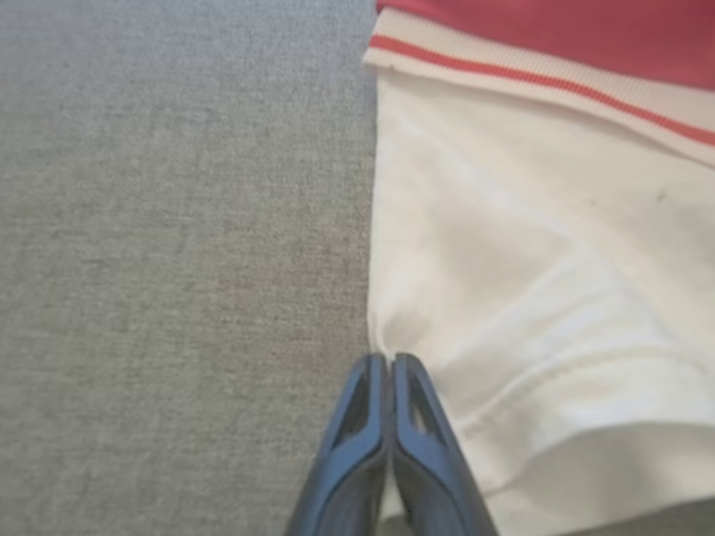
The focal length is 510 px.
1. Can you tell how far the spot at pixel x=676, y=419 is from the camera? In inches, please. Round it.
The spot at pixel x=676, y=419 sits about 3 inches away.
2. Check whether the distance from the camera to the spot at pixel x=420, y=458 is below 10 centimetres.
Yep
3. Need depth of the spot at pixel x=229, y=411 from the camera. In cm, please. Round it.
Roughly 9 centimetres.
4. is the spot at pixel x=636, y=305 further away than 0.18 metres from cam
Nope
